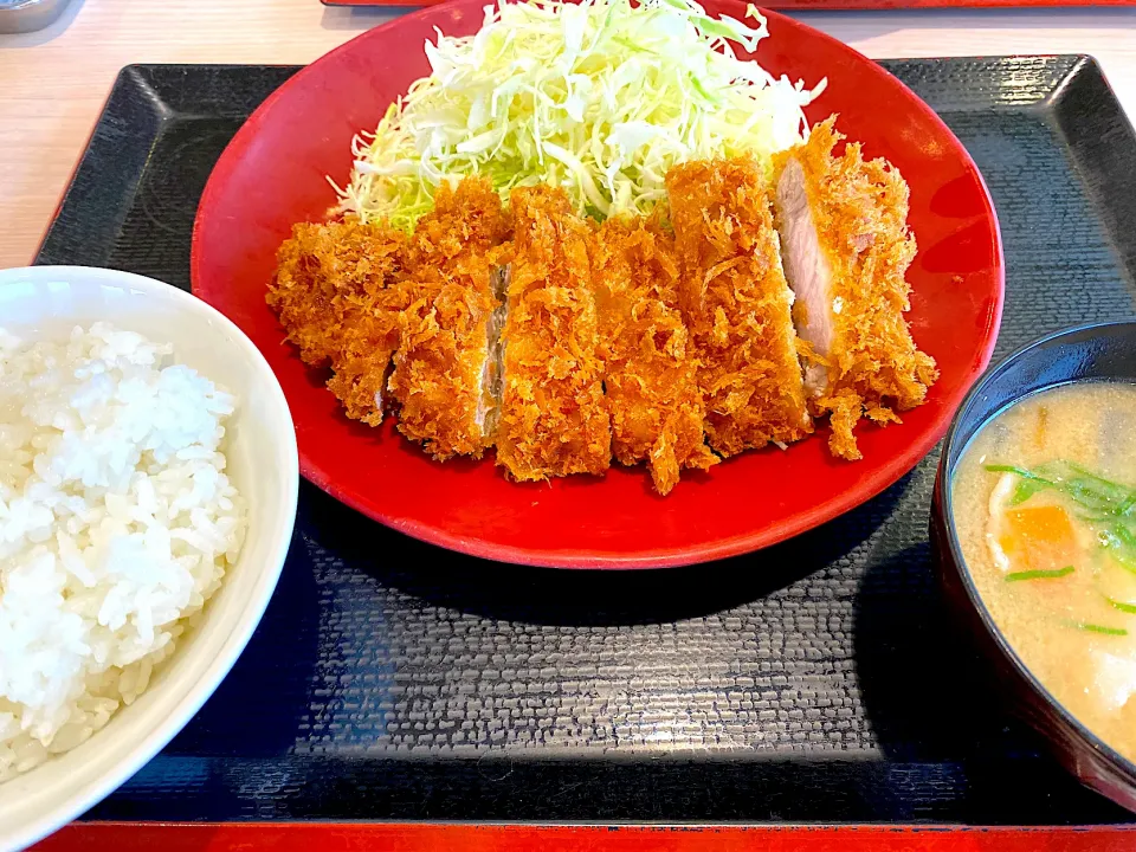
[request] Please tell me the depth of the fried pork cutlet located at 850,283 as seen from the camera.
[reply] 26.0 cm.
